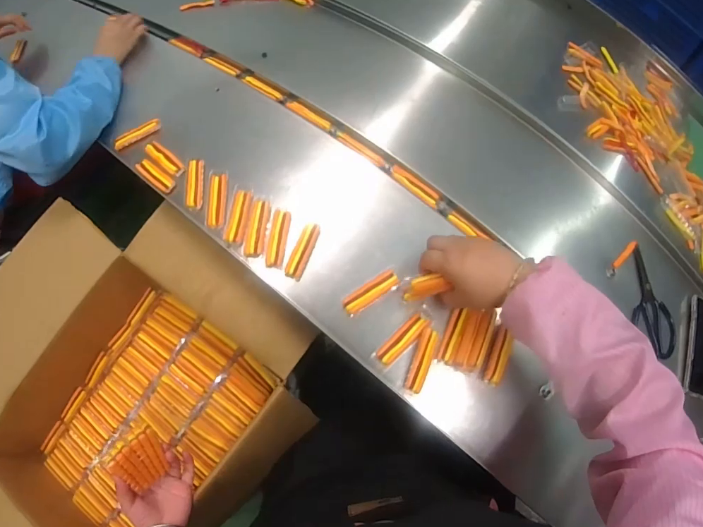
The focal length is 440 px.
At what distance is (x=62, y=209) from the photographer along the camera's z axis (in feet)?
1.857

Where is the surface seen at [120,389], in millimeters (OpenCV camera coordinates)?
(-406, 219, 667)

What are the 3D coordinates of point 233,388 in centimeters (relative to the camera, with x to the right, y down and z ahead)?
(-19.2, 20.4, 67.3)

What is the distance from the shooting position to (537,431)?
0.515m

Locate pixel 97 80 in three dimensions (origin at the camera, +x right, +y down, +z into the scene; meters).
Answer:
(-0.401, -0.318, 0.579)

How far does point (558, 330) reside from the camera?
1.256 ft

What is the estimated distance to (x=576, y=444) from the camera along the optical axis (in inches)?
19.92

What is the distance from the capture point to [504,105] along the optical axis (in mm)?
673

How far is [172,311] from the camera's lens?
2.368ft

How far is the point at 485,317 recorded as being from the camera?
530 mm

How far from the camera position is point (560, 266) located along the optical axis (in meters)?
0.399

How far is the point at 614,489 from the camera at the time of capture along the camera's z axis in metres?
0.295
